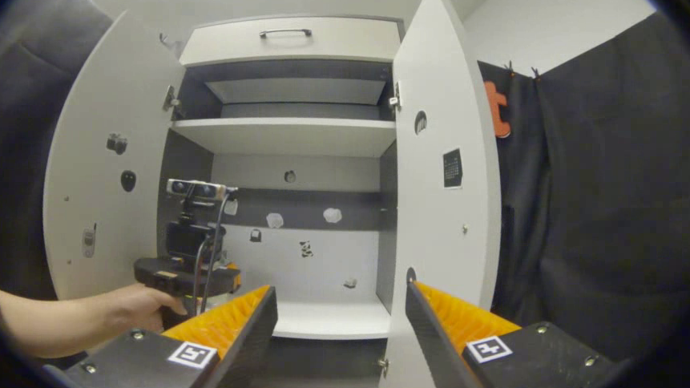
Work out how much farther the surface at (522,295) lies from the camera than the surface at (314,34) does. I need it in cm.
36.8

Find which of the surface at (137,66) and the surface at (168,132) lies farther from the camera.
surface at (168,132)

Estimate depth: the surface at (440,176). I need it in cm.
28.2

Which is closest to the camera between the surface at (442,160) and the surface at (515,46)?
surface at (442,160)

